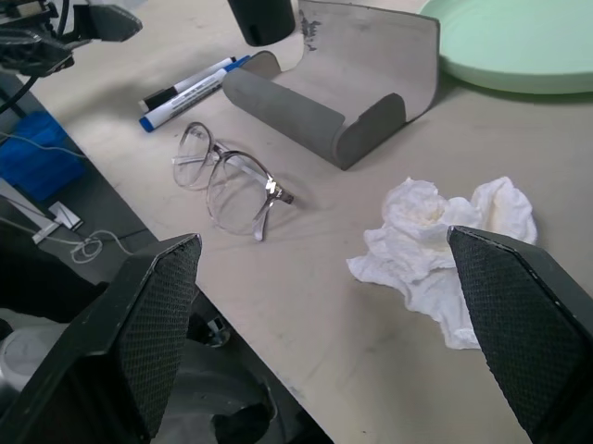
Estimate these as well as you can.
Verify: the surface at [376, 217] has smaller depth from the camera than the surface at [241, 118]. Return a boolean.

true

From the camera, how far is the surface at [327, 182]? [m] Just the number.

0.222

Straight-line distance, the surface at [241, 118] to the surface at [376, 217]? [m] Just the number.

0.168

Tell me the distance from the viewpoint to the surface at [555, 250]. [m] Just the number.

0.147

